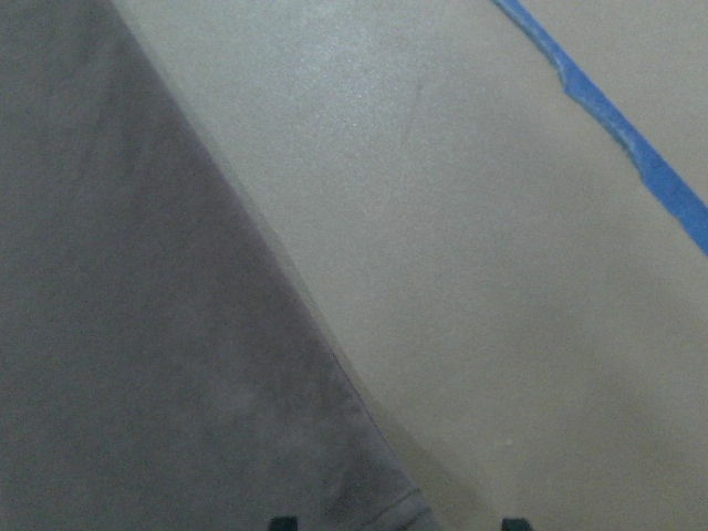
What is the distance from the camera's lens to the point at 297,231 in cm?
19.1

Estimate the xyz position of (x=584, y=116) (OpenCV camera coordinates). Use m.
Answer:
(0.081, -0.052, 0.180)

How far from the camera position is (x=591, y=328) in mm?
163

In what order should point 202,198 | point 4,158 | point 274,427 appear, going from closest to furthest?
point 274,427
point 202,198
point 4,158

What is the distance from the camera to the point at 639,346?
6.25 inches

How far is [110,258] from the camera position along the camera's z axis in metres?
0.20

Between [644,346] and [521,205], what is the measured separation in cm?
5.9

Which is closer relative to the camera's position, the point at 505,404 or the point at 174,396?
the point at 505,404

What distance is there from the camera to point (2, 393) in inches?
7.83

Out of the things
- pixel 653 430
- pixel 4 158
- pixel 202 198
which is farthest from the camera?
pixel 4 158

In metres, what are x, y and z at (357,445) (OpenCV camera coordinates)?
(0.001, 0.060, 0.168)

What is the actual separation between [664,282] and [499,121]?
0.08 m

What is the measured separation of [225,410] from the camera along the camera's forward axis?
0.589 ft

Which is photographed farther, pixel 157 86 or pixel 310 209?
pixel 157 86

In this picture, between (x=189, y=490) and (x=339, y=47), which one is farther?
(x=339, y=47)

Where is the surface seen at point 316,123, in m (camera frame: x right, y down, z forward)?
(-0.015, -0.055, 0.201)

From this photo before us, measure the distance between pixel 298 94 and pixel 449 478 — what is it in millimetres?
152

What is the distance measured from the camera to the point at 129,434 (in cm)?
18.4

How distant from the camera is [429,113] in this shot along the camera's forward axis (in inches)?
7.55

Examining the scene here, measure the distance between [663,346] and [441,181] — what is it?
0.290 feet

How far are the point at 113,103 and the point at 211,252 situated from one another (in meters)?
0.09

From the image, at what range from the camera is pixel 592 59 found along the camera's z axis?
0.603ft
